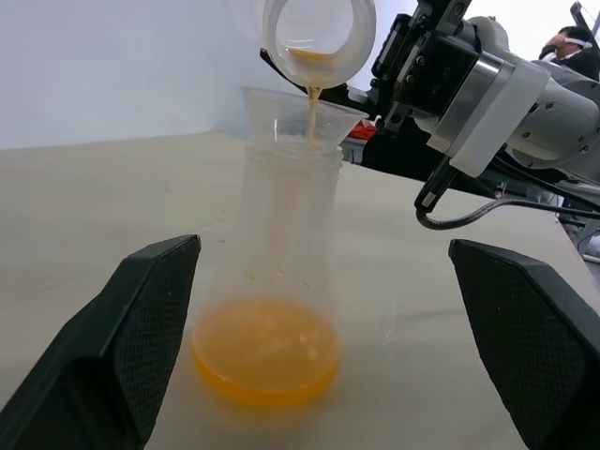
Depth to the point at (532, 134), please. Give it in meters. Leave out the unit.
0.194

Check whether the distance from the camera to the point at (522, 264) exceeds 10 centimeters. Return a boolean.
false

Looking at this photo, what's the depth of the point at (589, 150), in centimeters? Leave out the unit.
20.3

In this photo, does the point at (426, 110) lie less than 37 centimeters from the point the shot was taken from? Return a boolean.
true

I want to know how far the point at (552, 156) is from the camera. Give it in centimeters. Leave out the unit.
20.8

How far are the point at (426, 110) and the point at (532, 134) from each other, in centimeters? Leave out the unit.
6.7

